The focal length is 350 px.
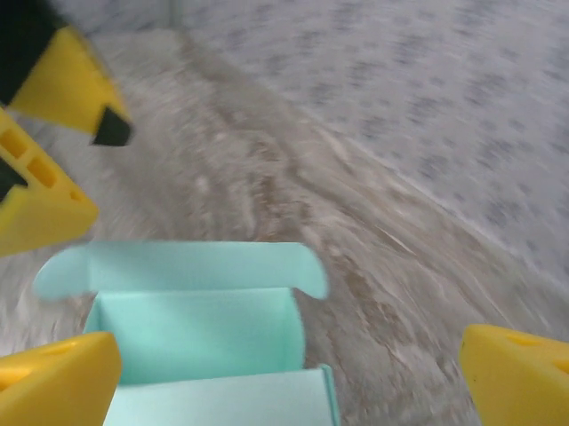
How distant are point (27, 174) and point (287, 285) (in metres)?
0.20

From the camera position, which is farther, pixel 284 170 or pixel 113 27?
pixel 113 27

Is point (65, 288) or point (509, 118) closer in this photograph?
point (65, 288)

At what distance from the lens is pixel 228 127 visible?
0.54m

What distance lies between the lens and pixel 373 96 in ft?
1.80

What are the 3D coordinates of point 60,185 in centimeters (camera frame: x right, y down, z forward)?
(-7.9, -1.0, 12.0)

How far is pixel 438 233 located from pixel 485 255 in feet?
0.23

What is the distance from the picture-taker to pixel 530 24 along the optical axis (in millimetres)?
387

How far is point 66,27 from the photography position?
18.4cm

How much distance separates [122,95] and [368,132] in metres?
0.40

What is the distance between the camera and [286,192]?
470mm

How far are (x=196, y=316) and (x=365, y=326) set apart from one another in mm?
183

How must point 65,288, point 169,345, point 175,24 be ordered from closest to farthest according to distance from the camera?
point 65,288 → point 169,345 → point 175,24

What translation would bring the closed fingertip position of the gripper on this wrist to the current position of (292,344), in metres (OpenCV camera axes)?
(0.004, 0.064, 0.168)

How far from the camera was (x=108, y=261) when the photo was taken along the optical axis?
0.23 m

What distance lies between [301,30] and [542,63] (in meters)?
0.36

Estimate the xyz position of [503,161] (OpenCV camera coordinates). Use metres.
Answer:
(0.293, -0.070, 0.462)

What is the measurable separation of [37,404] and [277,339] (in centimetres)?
22.3

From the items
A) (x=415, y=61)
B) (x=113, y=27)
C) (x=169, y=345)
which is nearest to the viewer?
(x=169, y=345)

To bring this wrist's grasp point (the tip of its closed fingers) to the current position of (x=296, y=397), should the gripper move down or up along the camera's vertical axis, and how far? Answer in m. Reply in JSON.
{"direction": "down", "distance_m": 0.070}

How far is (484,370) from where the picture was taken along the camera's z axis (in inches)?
3.33

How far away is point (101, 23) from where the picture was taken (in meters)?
0.69

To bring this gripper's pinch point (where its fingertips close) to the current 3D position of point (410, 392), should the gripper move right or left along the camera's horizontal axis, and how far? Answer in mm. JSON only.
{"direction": "right", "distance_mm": 114}

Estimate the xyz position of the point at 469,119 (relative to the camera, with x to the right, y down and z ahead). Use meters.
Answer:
(0.250, -0.128, 0.469)

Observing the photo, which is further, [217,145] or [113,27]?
[113,27]

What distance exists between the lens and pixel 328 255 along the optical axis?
411 mm

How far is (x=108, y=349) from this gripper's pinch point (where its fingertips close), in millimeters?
47
